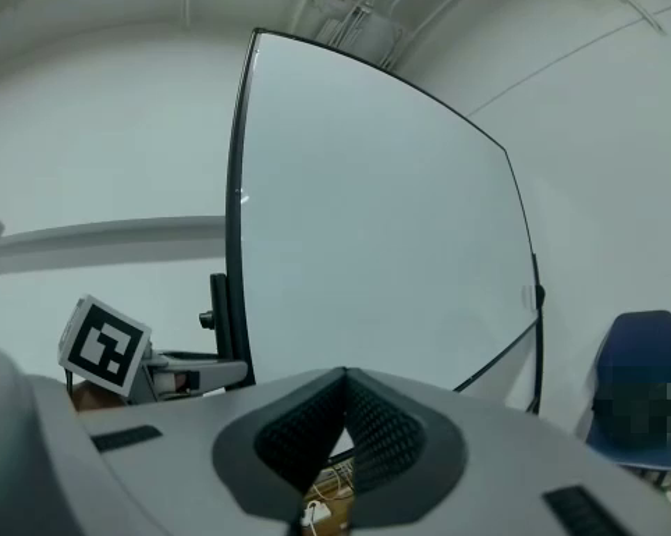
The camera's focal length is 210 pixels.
the spot at pixel column 216, row 279 range from camera (inches) = 10
the spot at pixel column 358, row 142 distance to camera (inches) = 15
proximity winner the spot at pixel column 205, row 384 vs the spot at pixel column 514, row 357 = spot at pixel column 205, row 384
